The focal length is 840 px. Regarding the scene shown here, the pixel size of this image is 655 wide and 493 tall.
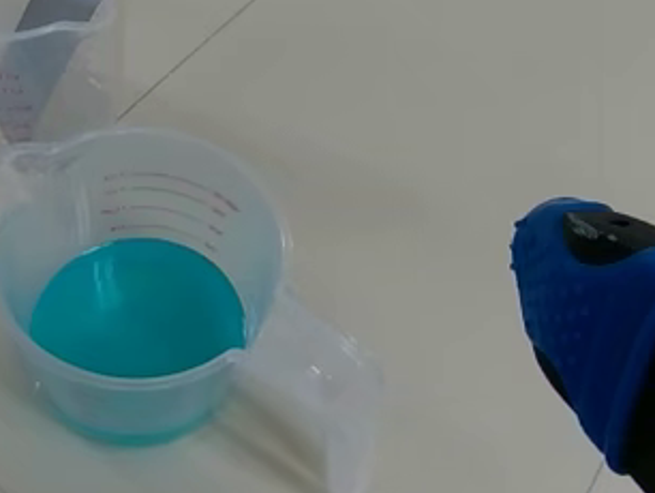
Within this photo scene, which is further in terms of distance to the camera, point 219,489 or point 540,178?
point 540,178

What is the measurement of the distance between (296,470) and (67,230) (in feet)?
0.40

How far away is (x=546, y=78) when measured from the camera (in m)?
0.45

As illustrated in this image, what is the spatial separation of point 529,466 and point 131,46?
0.881 ft

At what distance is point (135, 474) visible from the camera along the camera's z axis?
0.994ft

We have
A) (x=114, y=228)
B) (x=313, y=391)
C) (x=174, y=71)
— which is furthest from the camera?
(x=174, y=71)

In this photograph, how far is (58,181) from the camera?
0.28 meters

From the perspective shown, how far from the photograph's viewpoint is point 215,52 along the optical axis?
42.1cm

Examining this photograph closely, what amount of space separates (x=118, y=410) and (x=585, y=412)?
0.580 feet

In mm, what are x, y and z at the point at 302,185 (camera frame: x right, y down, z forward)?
(-12, -28, 386)

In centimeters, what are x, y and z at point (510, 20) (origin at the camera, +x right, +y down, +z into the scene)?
(10.0, -12.5, 46.8)

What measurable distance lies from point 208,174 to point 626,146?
243mm

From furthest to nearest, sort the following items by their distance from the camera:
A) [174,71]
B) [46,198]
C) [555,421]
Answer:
[174,71]
[555,421]
[46,198]

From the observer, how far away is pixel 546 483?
0.33m

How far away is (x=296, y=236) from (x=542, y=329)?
0.27m

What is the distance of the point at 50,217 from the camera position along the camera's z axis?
0.929 ft

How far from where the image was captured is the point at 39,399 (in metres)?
0.31

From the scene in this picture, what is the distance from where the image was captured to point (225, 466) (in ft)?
1.02

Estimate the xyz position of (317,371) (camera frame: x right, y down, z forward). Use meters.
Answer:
(-0.003, 0.036, 0.248)

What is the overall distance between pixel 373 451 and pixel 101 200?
139mm

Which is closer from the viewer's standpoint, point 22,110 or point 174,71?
point 22,110

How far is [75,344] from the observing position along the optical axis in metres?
0.30

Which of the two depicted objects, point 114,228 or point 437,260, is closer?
point 114,228
